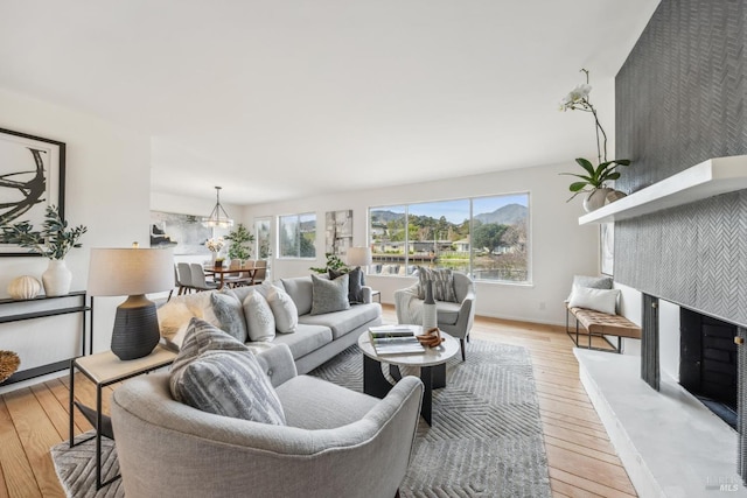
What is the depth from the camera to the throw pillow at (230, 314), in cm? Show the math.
Edges: (222, 292), (239, 341)
Actual span across the view ~ 38.8 cm
Span in pixels = sqrt((239 - 222)**2 + (341 - 292)**2) = 52 px
Focal length ~ 280 px
Depth = focal length * actual span / span in pixels = 280 * 38.8 / 52 = 208.9 cm
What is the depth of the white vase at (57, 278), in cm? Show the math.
Edges: (57, 259), (57, 296)
Actual span across the view ~ 30.1 cm
Span in pixels = 296 - 259 = 37 px
Depth = focal length * actual span / span in pixels = 280 * 30.1 / 37 = 227.8 cm
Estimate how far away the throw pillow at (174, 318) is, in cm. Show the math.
Edges: (161, 337), (192, 308)
Actual span across the view ~ 29.3 cm
Span in pixels = sqrt((192 - 161)**2 + (337 - 308)**2) = 42 px
Depth = focal length * actual span / span in pixels = 280 * 29.3 / 42 = 195.3 cm
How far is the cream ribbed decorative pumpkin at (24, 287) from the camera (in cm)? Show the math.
Edges: (7, 287), (41, 287)
Actual span across the view ~ 25.5 cm
Span in pixels = 41 - 7 = 34 px
Depth = focal length * actual span / span in pixels = 280 * 25.5 / 34 = 210.0 cm
